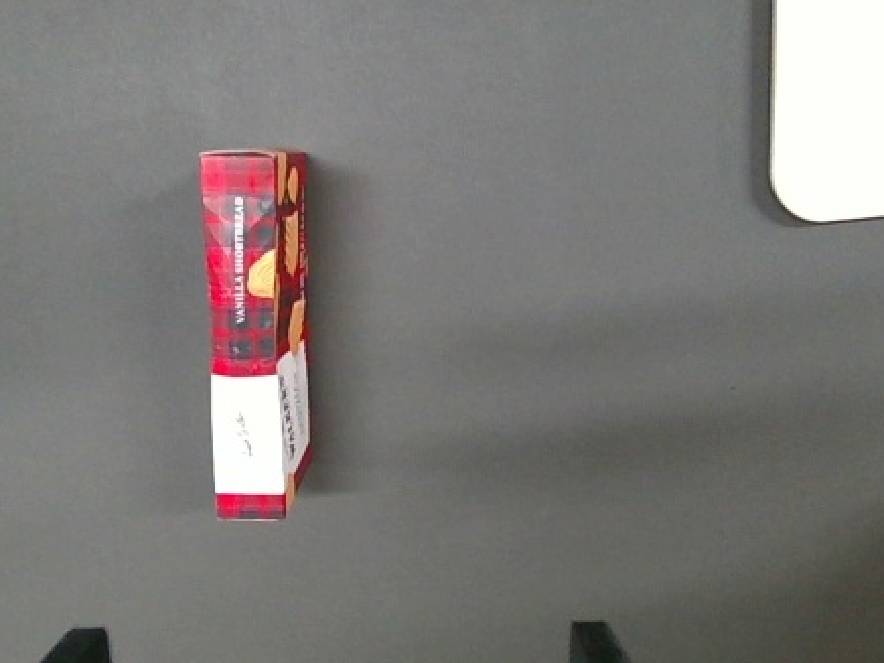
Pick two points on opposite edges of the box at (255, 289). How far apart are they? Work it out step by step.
Actual size ≈ 20.9 cm
Edge pixels: (252, 150), (260, 517)
Apparent size = √((260 − 252)² + (517 − 150)²) = 367 px
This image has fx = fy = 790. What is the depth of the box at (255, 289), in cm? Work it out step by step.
Depth = focal length × actual size / apparent size = 790 × 20.9 / 367 = 45.0 cm
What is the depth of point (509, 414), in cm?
55.1
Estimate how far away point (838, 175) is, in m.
0.497
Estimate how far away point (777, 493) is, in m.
0.560
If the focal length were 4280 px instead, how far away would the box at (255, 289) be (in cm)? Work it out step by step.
Depth = focal length × actual size / apparent size = 4280 × 20.9 / 367 = 243.7 cm
